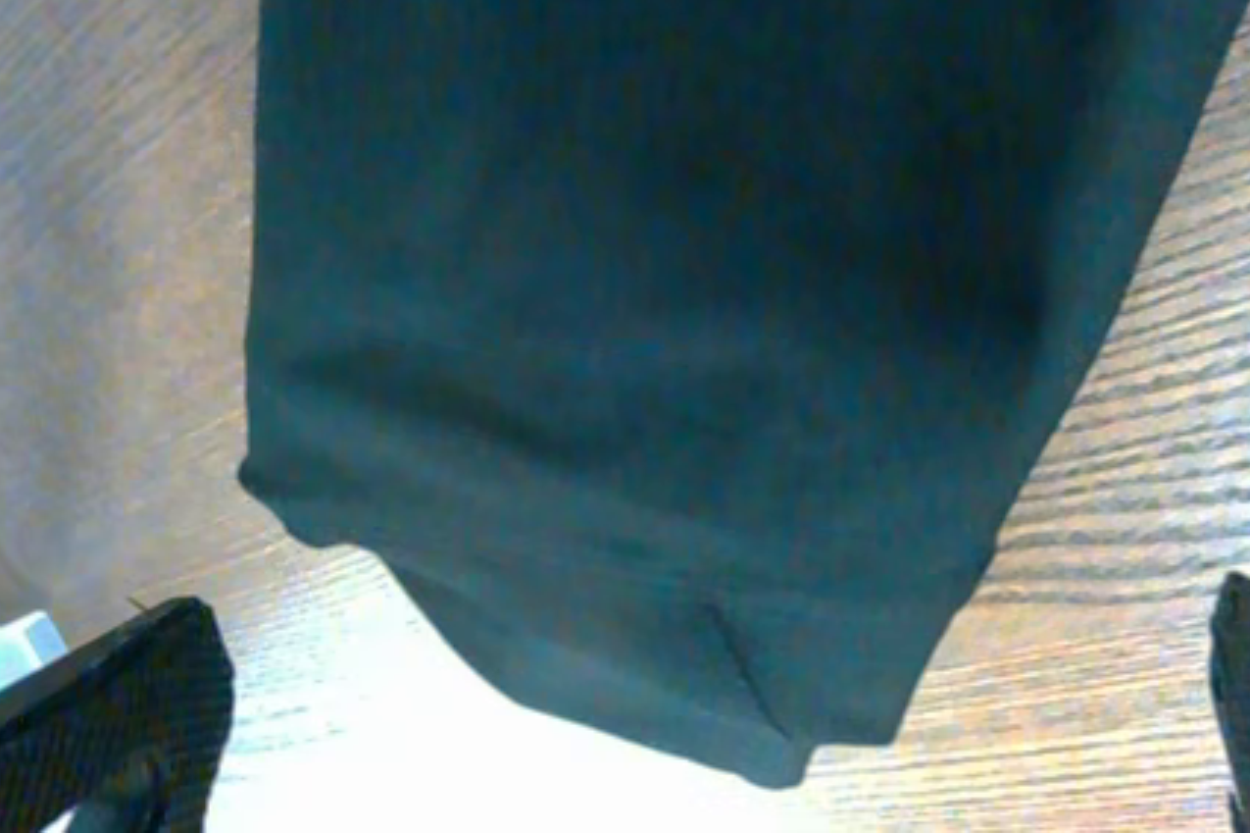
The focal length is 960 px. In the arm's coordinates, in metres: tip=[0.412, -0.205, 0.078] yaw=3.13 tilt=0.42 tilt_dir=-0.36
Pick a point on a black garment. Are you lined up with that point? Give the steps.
Black garment: at (742, 42)
Going straight down, the gripper lands at: (849, 399)
Error right in the image ≈ -0.021 m
Error up in the image ≈ 0.057 m
Image right, in the arm's axes = (cos(yaw), sin(yaw)) = (cos(3.13), sin(3.13)) = (-1.000, 0.012)
Image up, in the arm's axes = (-sin(yaw), cos(yaw)) = (-0.012, -1.000)
Move = error right * image right + error up * image up = -0.021 * (-1.000, 0.012) + 0.057 * (-0.012, -1.000) = (0.020, -0.057) m
New position = tip + move = (0.412, -0.205) + (0.020, -0.057) = (0.432, -0.262) m
Distance to move = sqrt(0.020^2 + (-0.057)^2) = 0.060 m
Lined up (within 0.02 m)? 0.060 >= 0.02, so no
